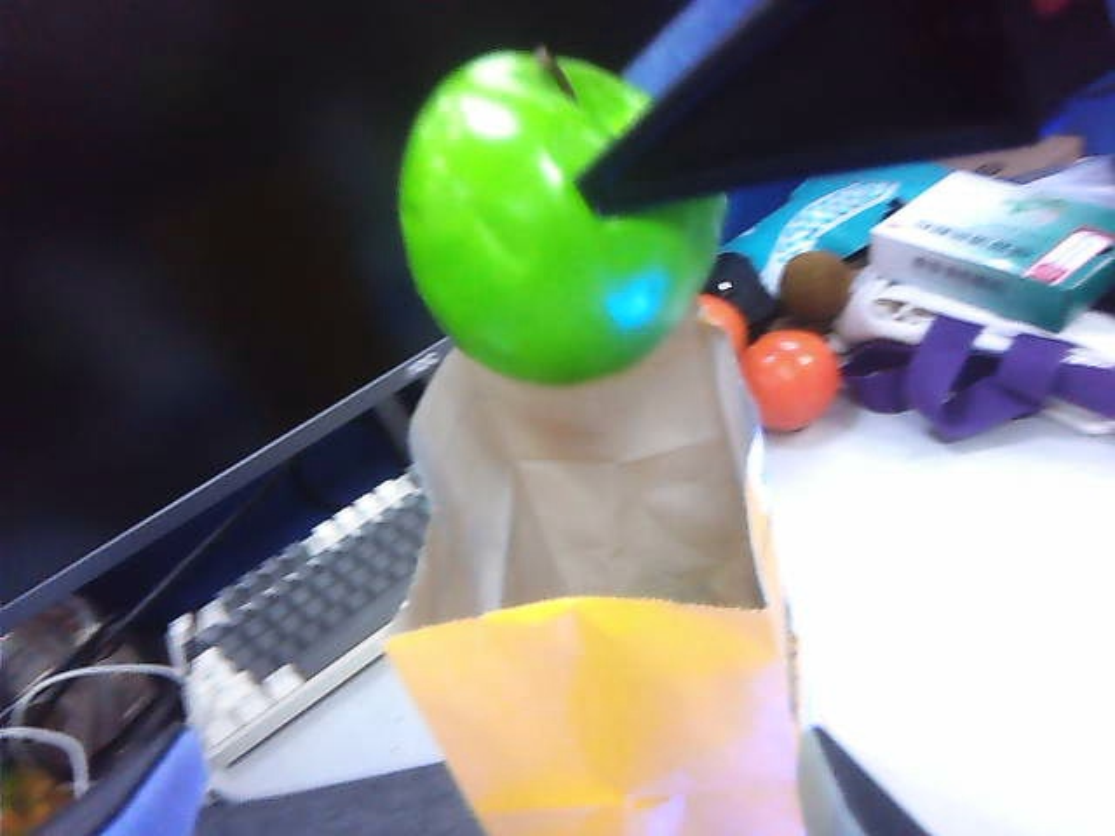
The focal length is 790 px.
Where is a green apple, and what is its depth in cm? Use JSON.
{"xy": [530, 220], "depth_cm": 16.6}
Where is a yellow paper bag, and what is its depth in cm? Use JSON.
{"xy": [593, 699], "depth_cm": 20.3}
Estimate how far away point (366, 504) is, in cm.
65.3
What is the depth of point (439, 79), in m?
0.48
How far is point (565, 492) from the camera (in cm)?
32.5
